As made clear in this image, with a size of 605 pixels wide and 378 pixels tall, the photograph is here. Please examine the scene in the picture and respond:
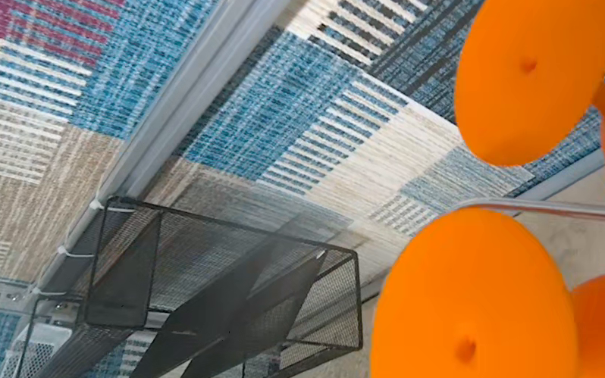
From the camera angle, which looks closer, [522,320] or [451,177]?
[522,320]

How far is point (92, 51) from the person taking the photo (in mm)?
465

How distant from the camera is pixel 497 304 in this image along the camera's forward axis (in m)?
0.14

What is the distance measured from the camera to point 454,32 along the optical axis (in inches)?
16.47

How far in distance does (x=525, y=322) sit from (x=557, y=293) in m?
0.01

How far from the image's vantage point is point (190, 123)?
452mm

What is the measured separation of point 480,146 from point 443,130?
0.36 meters

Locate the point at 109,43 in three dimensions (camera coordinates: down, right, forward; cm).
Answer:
(-11.1, -14.7, 45.5)

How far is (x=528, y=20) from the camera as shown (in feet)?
0.54

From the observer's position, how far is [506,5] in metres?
0.18

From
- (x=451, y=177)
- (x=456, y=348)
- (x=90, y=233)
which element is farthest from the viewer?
(x=90, y=233)

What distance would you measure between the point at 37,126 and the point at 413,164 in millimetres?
370

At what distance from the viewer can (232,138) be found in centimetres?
55.8

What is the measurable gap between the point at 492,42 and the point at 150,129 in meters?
0.34

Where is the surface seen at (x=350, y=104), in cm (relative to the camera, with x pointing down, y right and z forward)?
(-7.8, 5.1, 50.5)

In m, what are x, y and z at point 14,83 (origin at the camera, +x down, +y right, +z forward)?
(-0.085, -0.235, 0.502)

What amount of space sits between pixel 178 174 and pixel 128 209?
0.07 meters

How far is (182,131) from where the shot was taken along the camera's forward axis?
1.518ft

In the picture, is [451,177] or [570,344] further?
[451,177]

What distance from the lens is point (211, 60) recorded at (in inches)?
15.33

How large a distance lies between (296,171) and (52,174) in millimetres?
251

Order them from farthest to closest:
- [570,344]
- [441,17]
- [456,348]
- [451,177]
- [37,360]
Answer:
[37,360]
[451,177]
[441,17]
[456,348]
[570,344]

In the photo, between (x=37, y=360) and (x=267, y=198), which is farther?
(x=37, y=360)
